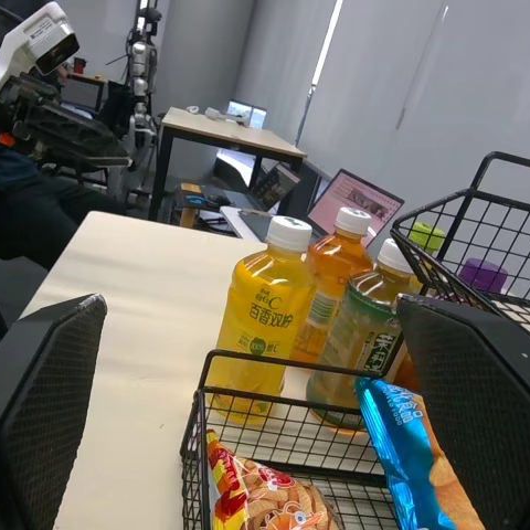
How wide does the white cap at <290, 234> measure?
The width across the white cap at <290, 234> works out to 3 centimetres.
How far back from the lens is the white cap at <290, 234>?
The camera is separated from the white cap at <290, 234> by 30 centimetres.
